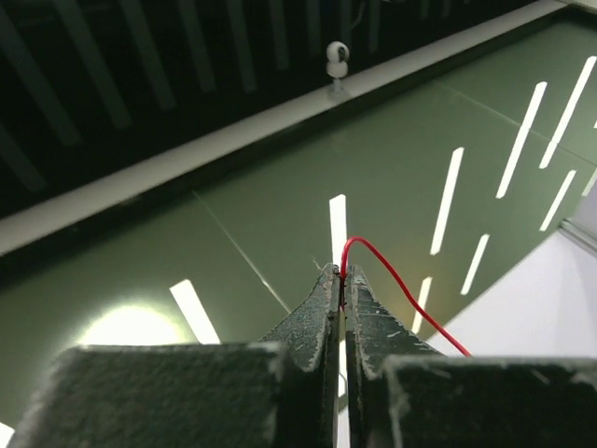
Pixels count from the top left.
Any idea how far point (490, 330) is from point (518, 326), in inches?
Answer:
Roughly 2.4 inches.
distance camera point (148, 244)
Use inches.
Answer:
45.6 inches.
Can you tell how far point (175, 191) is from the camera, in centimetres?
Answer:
126.8 centimetres from the camera.
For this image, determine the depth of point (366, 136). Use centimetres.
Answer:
143.1 centimetres.
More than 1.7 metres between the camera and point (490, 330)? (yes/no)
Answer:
No.
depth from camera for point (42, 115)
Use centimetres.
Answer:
About 111.2 centimetres.
